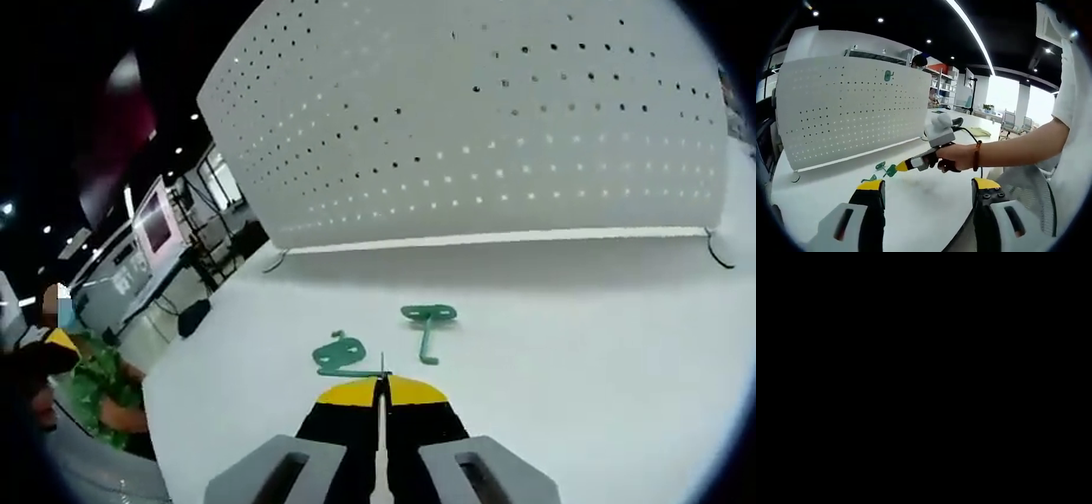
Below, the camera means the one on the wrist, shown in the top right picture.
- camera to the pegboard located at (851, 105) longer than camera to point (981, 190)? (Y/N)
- Y
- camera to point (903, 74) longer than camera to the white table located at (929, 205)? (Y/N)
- Y
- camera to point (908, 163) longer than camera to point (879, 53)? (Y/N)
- N
